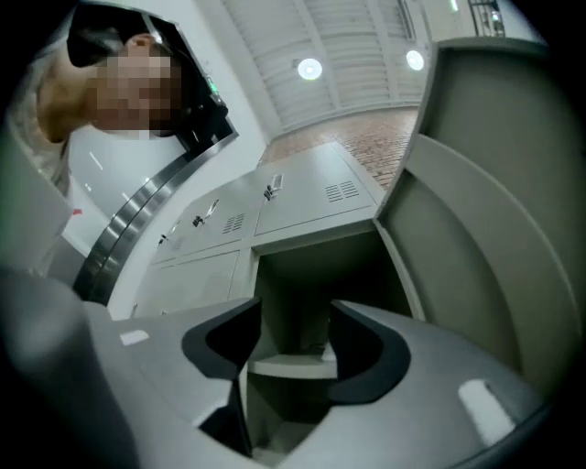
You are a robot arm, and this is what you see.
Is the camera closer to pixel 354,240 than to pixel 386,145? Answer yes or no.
Yes
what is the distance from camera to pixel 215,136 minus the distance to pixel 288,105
Looks like -1583mm.
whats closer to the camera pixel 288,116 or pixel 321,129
Pixel 321,129 is the nearer one.
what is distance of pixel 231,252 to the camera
278mm or so.
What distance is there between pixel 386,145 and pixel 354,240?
The distance is about 1428mm.
